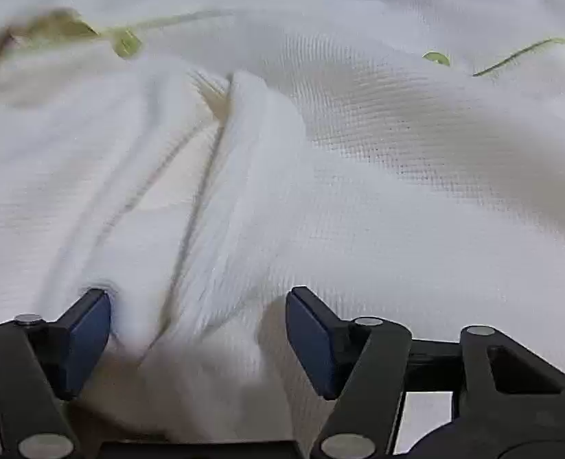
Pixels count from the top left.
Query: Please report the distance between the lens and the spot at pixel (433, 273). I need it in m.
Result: 0.165 m.
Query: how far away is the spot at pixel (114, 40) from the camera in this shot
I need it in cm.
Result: Estimated at 28.7 cm.
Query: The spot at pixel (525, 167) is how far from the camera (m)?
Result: It's roughly 0.179 m from the lens.
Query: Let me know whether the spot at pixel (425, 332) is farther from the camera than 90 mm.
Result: Yes.
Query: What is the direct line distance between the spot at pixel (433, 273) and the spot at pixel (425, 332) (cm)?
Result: Approximately 2.9 cm.
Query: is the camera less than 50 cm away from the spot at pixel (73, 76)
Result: Yes.
